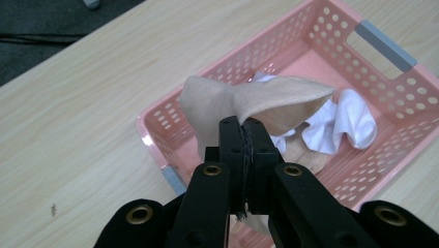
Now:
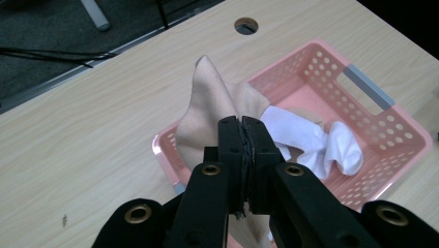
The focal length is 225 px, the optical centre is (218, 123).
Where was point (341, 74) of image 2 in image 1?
[352, 33]
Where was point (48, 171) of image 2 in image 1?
[32, 158]
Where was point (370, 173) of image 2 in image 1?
[385, 145]
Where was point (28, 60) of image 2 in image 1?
[19, 45]
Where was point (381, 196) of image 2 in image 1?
[399, 172]
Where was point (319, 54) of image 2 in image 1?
[326, 10]
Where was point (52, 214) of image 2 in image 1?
[40, 204]
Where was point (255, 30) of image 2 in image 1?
out of view
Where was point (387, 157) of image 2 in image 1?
[406, 127]
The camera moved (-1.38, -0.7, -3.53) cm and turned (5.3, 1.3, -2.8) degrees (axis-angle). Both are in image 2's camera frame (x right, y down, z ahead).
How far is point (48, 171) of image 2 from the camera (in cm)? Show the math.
Same point in image 1: (32, 158)
Lens distortion: small
With the camera's turn undone = (32, 158) rotated by (-5.3, -1.3, 2.8) degrees = (18, 171)
Shift in x = 18 - 48 = -30 px
Pixels from centre = 18 - 218 = -200 px
Depth = (focal length * move right - pixels from centre * move ahead) / shift = (225 * (-1.38) - (-200) * (-3.53)) / (-30) = (-310.5 - 706) / (-30) = -1016.5 / (-30) = 33.9 cm
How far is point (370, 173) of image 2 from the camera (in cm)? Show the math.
Same point in image 1: (385, 145)
Lens distortion: small
With the camera's turn undone = (385, 145) rotated by (-5.3, -1.3, 2.8) degrees = (378, 174)
Shift in x = 378 - 370 = 8 px, too small to triangulate
Estimated depth: about 32.1 cm
